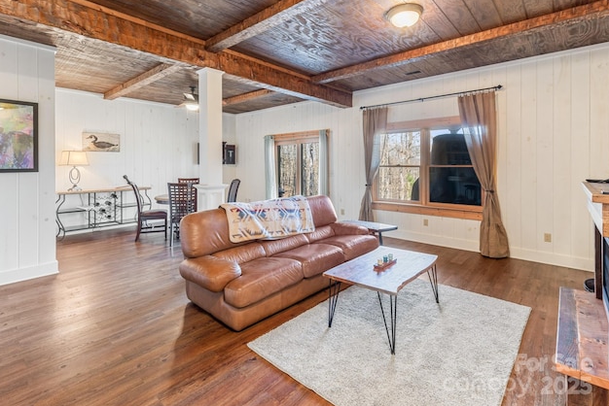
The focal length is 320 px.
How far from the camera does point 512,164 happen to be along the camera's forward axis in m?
4.42

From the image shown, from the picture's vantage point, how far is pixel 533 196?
4280 millimetres

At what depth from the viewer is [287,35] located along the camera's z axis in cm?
345

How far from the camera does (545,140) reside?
13.6 ft

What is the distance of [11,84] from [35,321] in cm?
261

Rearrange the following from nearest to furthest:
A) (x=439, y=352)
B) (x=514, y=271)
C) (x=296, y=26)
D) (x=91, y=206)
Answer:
1. (x=439, y=352)
2. (x=296, y=26)
3. (x=514, y=271)
4. (x=91, y=206)

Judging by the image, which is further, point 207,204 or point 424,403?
point 207,204

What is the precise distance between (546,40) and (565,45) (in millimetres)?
377

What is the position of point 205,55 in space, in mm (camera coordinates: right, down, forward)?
(-1139, -1697, 3640)

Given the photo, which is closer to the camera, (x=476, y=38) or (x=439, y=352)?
(x=439, y=352)

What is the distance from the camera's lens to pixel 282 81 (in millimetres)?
4596

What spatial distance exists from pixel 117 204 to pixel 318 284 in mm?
5309

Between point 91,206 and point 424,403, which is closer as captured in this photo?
point 424,403

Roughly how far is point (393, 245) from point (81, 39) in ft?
15.3

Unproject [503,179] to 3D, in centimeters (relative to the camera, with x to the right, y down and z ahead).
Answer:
(283, -34, 451)

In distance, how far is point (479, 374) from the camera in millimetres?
1910

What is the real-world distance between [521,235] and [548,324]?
2243 mm

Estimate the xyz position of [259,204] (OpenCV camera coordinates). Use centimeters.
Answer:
(-49, 2, 344)

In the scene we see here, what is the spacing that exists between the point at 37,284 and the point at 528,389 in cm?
446

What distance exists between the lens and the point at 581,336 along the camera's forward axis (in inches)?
58.8

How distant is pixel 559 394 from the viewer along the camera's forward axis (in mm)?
1753

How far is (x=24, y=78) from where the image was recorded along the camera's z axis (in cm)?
350

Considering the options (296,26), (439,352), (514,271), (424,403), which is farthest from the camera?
(514,271)
